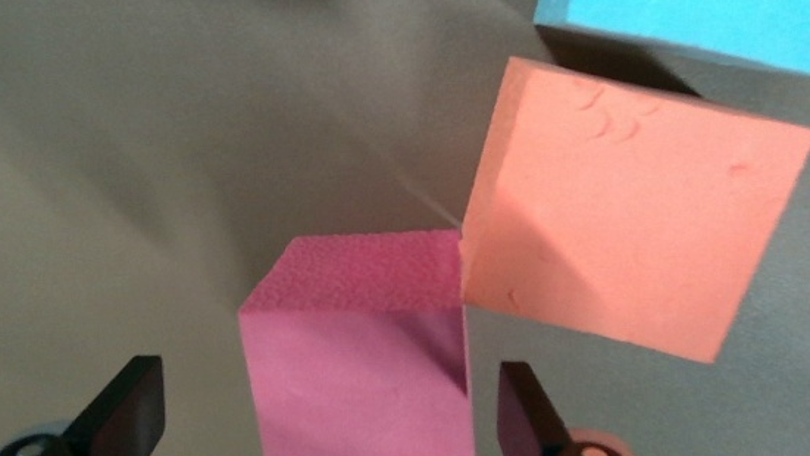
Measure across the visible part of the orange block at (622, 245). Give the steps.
Real size ≈ 5.8 cm
Edge pixels: (601, 334), (661, 92)
Apparent size = √((661 - 601)² + (334 - 92)²) = 249 px
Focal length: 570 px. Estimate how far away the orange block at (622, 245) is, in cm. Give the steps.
Depth = focal length · real size / apparent size = 570 · 5.8 / 249 = 13.3 cm
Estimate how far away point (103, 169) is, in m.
0.213
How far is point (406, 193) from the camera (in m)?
0.197
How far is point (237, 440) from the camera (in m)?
0.234
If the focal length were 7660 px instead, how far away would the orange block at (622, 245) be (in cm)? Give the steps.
Depth = focal length · real size / apparent size = 7660 · 5.8 / 249 = 178.4 cm
